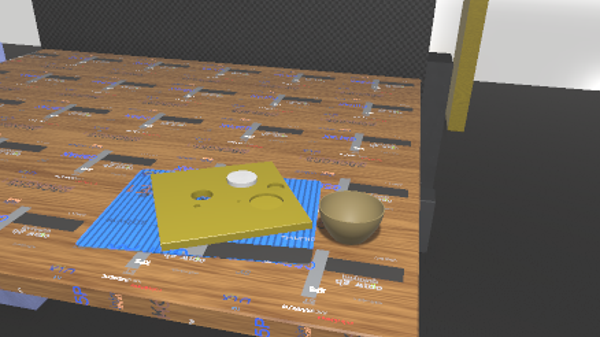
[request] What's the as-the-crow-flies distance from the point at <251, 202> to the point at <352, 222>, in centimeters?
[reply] about 17 centimetres
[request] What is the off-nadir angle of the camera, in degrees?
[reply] about 65°
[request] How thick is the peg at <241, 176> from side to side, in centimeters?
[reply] about 4 centimetres
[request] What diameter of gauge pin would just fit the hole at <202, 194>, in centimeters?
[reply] about 3 centimetres
